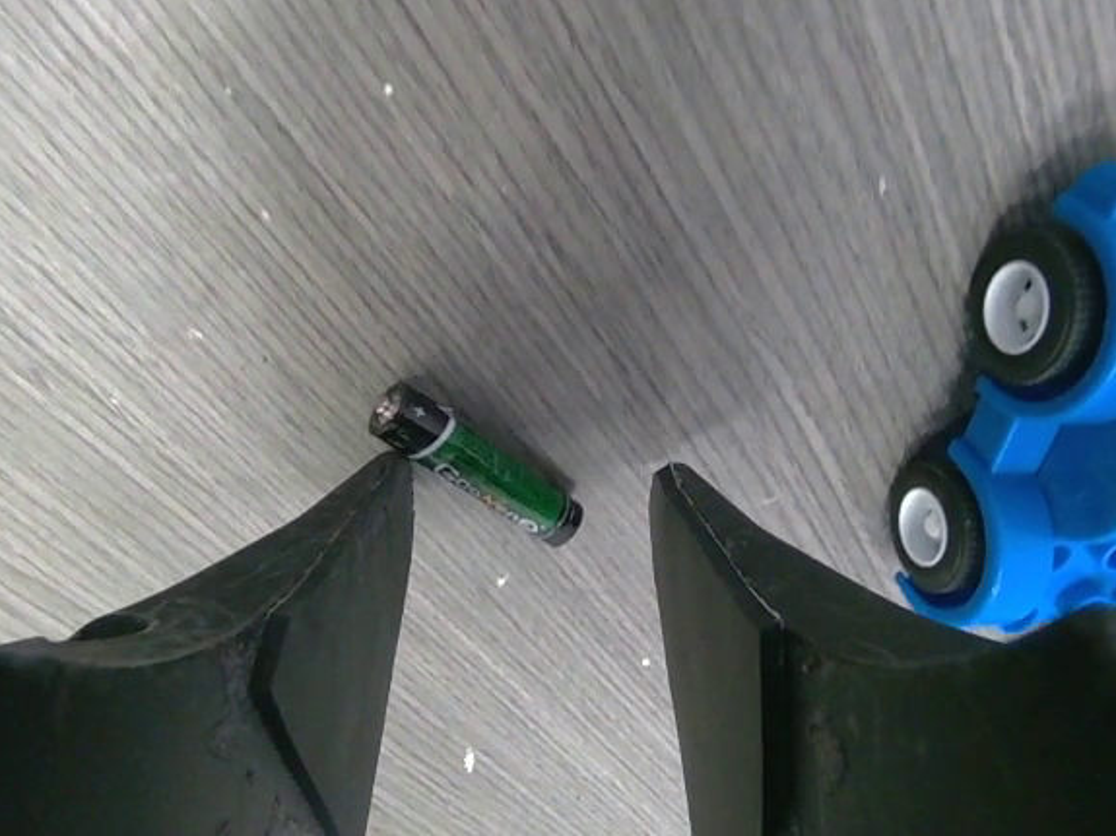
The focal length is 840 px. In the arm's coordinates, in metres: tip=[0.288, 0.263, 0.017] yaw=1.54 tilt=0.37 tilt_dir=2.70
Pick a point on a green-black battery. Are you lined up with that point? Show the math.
Green-black battery: at (418, 427)
Where the gripper would land: (528, 463)
Error right in the picture ≈ -0.019 m
Error up in the picture ≈ 0.013 m
Picture right, in the arm's axes = (cos(yaw), sin(yaw)) = (cos(1.54), sin(1.54)) = (0.031, 1.000)
Picture up, in the arm's axes = (-sin(yaw), cos(yaw)) = (-1.000, 0.031)
Move = error right × picture right + error up × picture up = -0.019 × (0.031, 1.000) + 0.013 × (-1.000, 0.031) = (-0.014, -0.019) m
New position = tip + move = (0.288, 0.263) + (-0.014, -0.019) = (0.274, 0.244) m
Distance to move = √((-0.014)² + (-0.019)²) = 0.024 m
Lined up (within 0.02 m)? 0.024 ≥ 0.02, so no
